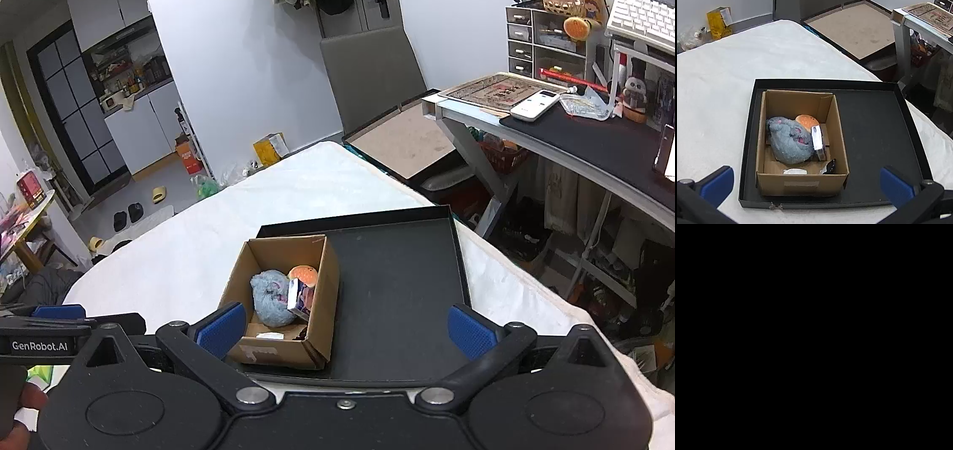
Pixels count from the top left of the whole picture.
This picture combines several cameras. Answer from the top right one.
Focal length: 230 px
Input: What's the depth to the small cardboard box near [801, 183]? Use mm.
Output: About 360 mm.
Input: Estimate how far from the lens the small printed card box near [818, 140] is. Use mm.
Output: About 420 mm.
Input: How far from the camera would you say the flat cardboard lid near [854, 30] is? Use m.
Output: About 0.895 m.
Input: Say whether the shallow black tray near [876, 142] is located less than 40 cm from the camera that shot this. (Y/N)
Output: N.
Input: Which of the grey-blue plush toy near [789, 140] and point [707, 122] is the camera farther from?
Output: Point [707, 122].
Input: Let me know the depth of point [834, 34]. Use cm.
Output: About 86.8 cm.
